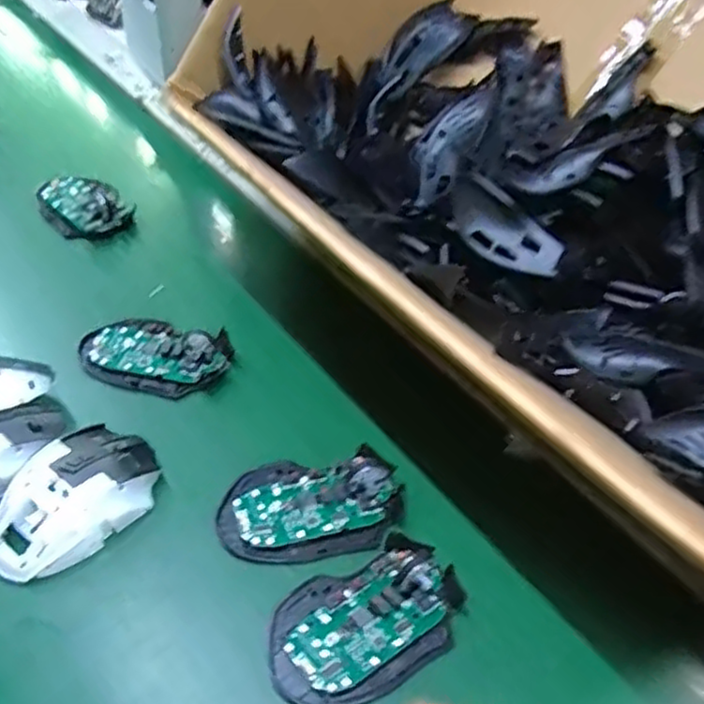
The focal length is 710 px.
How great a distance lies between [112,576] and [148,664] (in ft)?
0.197

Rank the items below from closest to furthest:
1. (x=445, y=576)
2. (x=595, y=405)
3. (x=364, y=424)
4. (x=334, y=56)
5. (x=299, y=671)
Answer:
(x=299, y=671)
(x=445, y=576)
(x=595, y=405)
(x=364, y=424)
(x=334, y=56)

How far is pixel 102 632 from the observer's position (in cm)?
36.3

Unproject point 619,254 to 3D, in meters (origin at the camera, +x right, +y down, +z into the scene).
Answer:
(0.167, -0.059, 0.478)

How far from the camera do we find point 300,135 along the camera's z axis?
0.554 m

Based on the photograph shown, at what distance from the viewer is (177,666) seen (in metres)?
0.353

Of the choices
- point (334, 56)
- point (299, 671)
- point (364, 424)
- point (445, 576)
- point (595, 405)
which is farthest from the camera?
point (334, 56)

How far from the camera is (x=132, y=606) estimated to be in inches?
14.78

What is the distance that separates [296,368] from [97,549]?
0.204 metres

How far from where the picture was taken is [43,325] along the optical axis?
534 millimetres

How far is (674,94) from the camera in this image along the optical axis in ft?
1.787

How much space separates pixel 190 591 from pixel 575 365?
0.874 feet

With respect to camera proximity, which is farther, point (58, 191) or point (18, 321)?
point (58, 191)

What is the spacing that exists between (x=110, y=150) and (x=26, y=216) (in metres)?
0.206

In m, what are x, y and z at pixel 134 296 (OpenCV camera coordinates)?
(-0.180, -0.044, 0.580)

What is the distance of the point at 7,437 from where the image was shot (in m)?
0.422

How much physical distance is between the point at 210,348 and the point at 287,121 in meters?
0.180

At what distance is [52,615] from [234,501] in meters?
0.124

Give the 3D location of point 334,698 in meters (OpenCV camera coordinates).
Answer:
(-0.009, 0.179, 0.346)

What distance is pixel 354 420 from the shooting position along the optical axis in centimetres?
51.5

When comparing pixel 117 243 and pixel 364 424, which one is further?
pixel 117 243

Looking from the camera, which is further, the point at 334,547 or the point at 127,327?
the point at 127,327

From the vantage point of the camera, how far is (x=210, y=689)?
0.346 m
